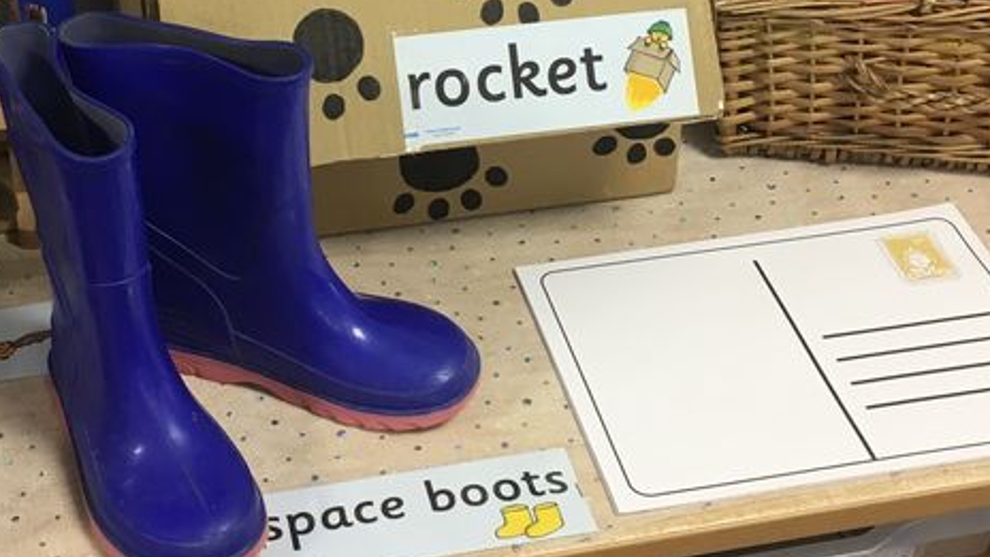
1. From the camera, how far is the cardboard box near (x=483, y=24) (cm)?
135.9 cm.
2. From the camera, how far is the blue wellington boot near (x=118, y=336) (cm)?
123.5 cm.
